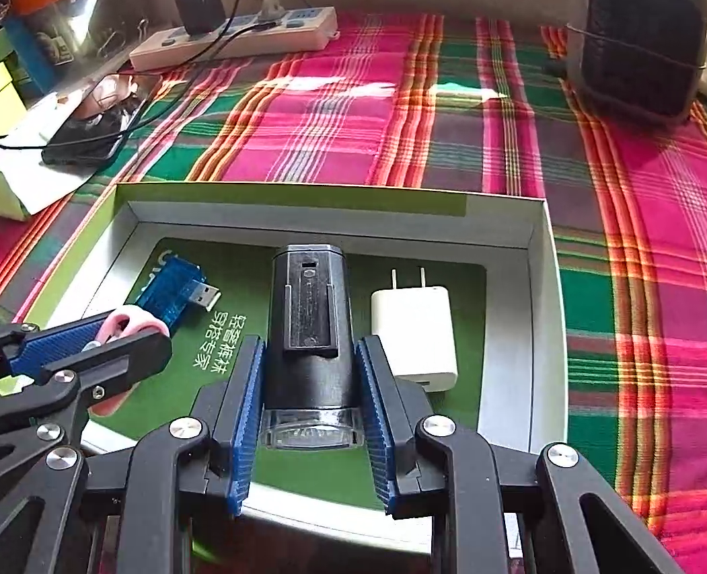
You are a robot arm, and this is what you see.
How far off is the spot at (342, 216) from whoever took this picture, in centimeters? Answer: Around 20.2 cm
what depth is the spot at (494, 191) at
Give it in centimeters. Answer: Around 22.8 cm
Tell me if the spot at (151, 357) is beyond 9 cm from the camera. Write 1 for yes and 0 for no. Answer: 1
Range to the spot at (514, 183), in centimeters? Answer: Around 23.0 cm
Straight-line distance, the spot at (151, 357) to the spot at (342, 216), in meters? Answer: Around 0.112 m
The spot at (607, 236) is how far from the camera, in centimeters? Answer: Around 20.1 cm
